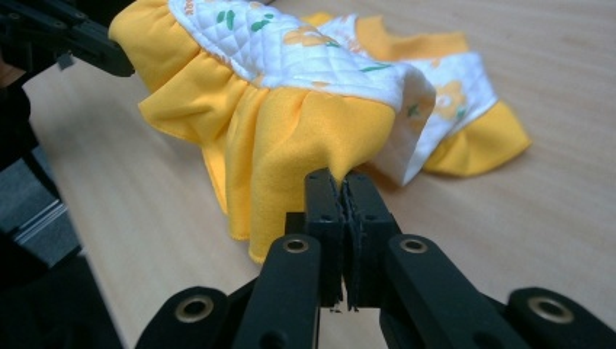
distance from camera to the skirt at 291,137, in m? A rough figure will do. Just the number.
0.12

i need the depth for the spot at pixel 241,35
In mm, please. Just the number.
181

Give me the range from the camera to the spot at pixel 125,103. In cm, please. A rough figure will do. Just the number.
34

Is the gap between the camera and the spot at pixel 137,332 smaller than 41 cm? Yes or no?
yes

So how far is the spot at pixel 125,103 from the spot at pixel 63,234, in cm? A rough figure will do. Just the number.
112

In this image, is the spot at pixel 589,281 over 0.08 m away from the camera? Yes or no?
yes

